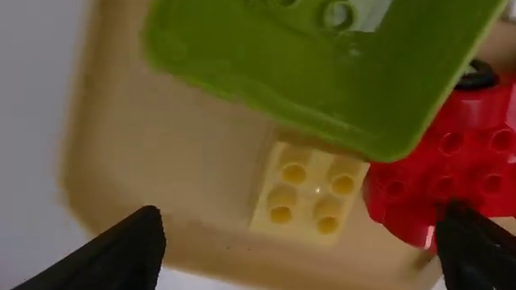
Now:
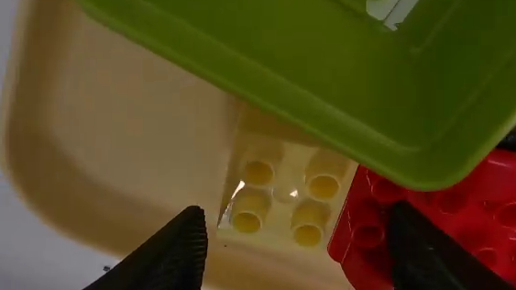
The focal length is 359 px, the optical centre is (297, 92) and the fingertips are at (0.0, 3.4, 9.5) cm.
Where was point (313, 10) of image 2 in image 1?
[299, 48]
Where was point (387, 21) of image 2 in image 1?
[353, 49]
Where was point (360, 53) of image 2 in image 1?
[337, 75]
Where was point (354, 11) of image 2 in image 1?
[328, 45]
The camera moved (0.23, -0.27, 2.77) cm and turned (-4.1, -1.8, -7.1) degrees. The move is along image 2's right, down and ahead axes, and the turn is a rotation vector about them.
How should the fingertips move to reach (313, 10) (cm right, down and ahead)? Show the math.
Same point in image 1: (299, 48)
Lens distortion: small
With the camera's turn undone = (299, 48) rotated by (4.1, 1.8, 7.1) degrees = (317, 23)
Disparity in y = 23 - 10 = 13 px
Pixels from centre = 23 - 92 = -69 px
Depth = (focal length × move down - pixels from centre × move ahead) / disparity = (359 × (-0.27) - (-69) × 2.77) / 13 = (-96.93 - (-191.13)) / 13 = 94.2 / 13 = 7.2 cm
Right of the camera = (x - centre x) × depth / focal length = (313 - 297) × 7.2 / 359 = 0.3 cm
Down from the camera = (y - centre y) × depth / focal length = (10 - 92) × 7.2 / 359 = -1.6 cm
From the fingertips = (right, down, depth) - fingertips = (0.3, -1.6, 7.2) - (0.0, 3.4, 9.5) = (0.3, -5.0, -2.3) cm
Between the fingers? no
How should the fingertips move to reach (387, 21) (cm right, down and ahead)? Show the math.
Same point in image 1: (353, 49)
Lens distortion: small
With the camera's turn undone = (353, 49) rotated by (4.1, 1.8, 7.1) degrees = (372, 31)
Disparity in x = 372 - 387 = -15 px
Pixels from centre = 372 - 297 = 75 px
Depth = (focal length × move right - pixels from centre × move ahead) / disparity = (359 × 0.23 - 75 × 2.77) / (-15) = (82.57 - 207.75) / (-15) = -125.18 / (-15) = 8.3 cm
Right of the camera = (x - centre x) × depth / focal length = (387 - 297) × 8.3 / 359 = 2.1 cm
Down from the camera = (y - centre y) × depth / focal length = (21 - 92) × 8.3 / 359 = -1.6 cm
From the fingertips = (right, down, depth) - fingertips = (2.1, -1.6, 8.3) - (0.0, 3.4, 9.5) = (2.1, -5.0, -1.2) cm
Between the fingers? no
